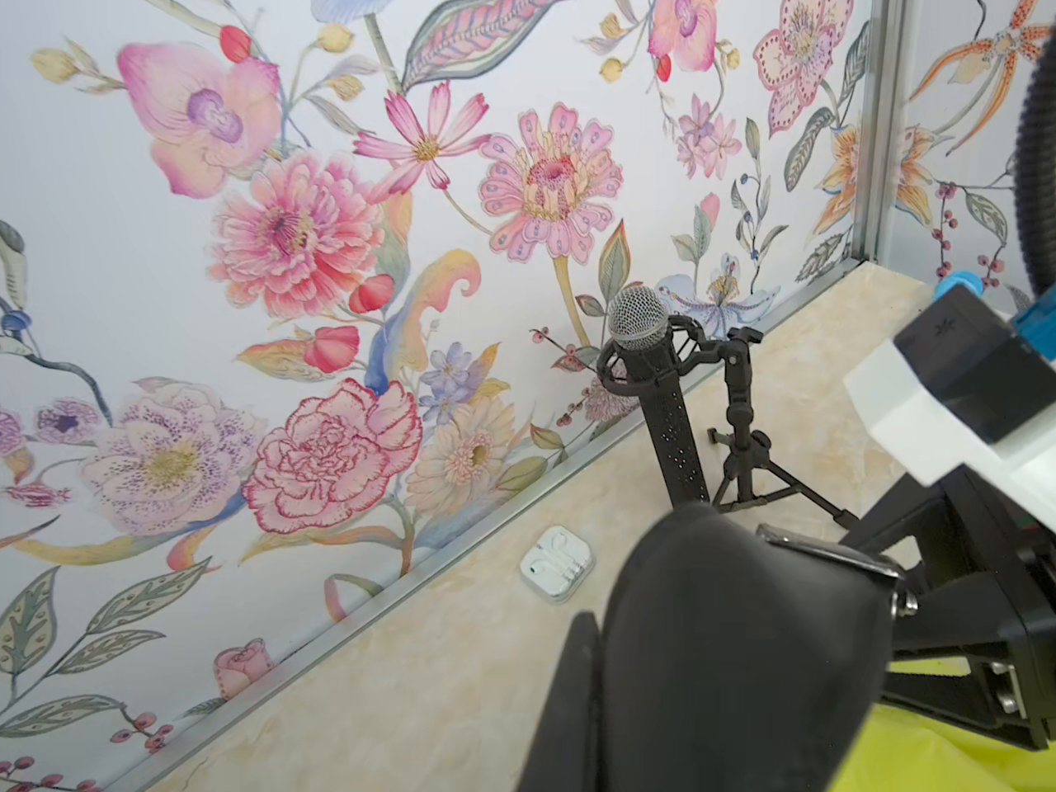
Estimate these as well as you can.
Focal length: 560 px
the white earphone case measured width: 6 centimeters
the small tripod camera depth: 44 centimeters
distance from the white earphone case at pixel (557,563) to the small tripod at pixel (740,393): 24 centimeters
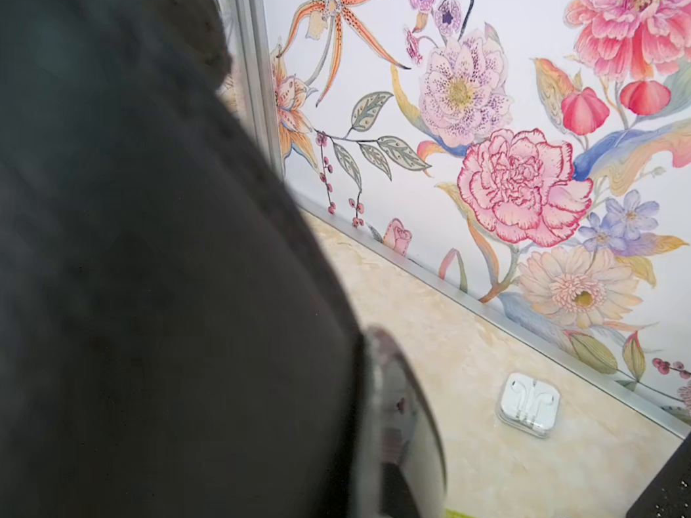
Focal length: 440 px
the white earphone case camera depth: 47 centimeters
